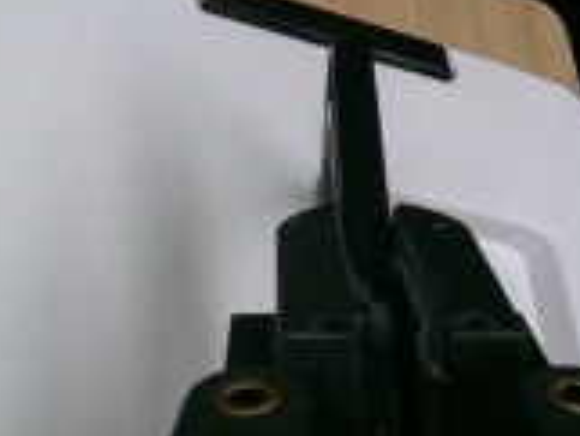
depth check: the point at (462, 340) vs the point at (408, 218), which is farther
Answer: point at (408, 218)
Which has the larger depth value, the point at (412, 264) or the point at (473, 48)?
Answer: point at (473, 48)
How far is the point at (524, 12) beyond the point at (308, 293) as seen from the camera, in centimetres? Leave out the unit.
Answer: 50.9
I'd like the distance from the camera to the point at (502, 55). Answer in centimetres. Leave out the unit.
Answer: 56.1
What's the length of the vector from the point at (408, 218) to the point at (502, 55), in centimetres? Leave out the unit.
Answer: 48.7
